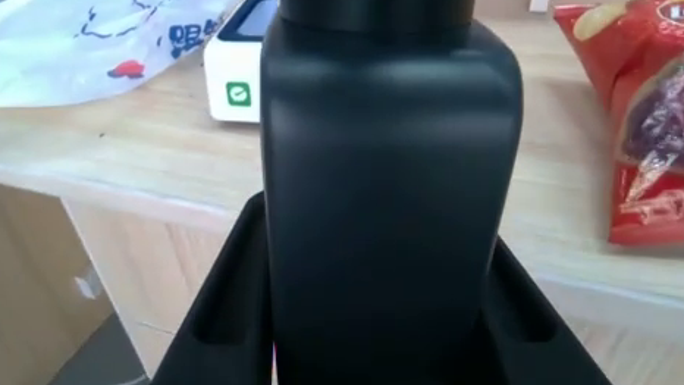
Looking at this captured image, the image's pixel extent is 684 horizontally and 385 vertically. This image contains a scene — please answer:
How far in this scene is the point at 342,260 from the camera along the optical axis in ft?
0.245

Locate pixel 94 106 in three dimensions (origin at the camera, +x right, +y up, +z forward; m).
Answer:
(-0.207, 0.072, 0.400)

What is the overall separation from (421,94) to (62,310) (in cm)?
141.6

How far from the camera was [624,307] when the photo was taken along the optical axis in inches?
8.87

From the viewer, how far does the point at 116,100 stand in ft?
1.335

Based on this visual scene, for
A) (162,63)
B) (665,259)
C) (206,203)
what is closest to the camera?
(665,259)

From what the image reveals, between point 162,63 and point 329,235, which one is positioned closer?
point 329,235

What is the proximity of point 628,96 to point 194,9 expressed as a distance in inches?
13.64

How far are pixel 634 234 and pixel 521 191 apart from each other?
0.232 feet

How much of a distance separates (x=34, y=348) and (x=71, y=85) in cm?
107.3

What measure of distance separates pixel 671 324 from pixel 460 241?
20.0 centimetres

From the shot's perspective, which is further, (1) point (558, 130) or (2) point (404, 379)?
(1) point (558, 130)

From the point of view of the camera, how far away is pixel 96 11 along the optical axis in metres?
0.372

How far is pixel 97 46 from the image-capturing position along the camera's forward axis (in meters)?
0.383

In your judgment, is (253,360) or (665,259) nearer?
(253,360)

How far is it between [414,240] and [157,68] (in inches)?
16.16

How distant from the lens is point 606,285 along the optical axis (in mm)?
233

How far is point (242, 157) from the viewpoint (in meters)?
0.327

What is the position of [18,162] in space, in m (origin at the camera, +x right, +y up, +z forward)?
(-0.234, 0.022, 0.340)

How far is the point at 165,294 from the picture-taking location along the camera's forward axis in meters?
0.345

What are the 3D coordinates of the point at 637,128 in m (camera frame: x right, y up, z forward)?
(0.146, 0.031, 0.247)

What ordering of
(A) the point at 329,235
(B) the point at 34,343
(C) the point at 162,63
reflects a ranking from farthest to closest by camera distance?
(B) the point at 34,343, (C) the point at 162,63, (A) the point at 329,235

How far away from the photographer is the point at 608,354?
0.763 ft
